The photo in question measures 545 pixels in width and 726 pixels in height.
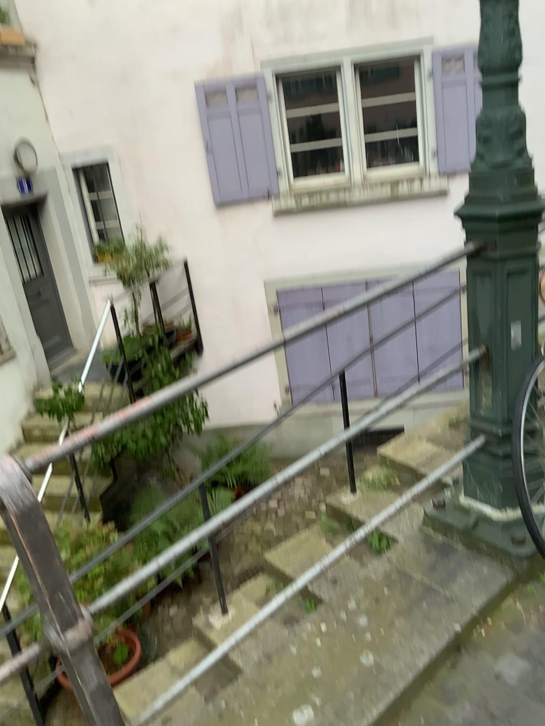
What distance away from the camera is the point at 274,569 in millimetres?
3907

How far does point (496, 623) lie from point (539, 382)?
0.72 meters

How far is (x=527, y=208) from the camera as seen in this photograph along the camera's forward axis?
176 centimetres

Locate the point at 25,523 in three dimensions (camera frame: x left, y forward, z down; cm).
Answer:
(41, 110, 27)

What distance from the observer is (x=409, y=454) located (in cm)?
446

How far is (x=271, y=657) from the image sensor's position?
183cm

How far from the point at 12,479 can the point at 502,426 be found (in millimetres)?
1441

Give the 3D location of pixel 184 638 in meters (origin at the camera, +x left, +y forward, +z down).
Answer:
(0.50, 3.77, 1.58)

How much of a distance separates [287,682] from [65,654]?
0.76 m

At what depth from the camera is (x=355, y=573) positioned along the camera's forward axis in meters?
2.07

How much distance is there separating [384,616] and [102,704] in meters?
0.91

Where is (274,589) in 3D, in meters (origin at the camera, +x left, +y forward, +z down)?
(-0.01, 3.80, 1.30)

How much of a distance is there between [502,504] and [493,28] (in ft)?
4.49

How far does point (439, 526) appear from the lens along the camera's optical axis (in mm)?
2131

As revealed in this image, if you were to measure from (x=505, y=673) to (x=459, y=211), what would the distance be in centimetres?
124

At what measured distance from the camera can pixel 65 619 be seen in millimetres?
1150

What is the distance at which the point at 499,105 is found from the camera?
1740 millimetres

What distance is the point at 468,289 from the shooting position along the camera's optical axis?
1.91 meters
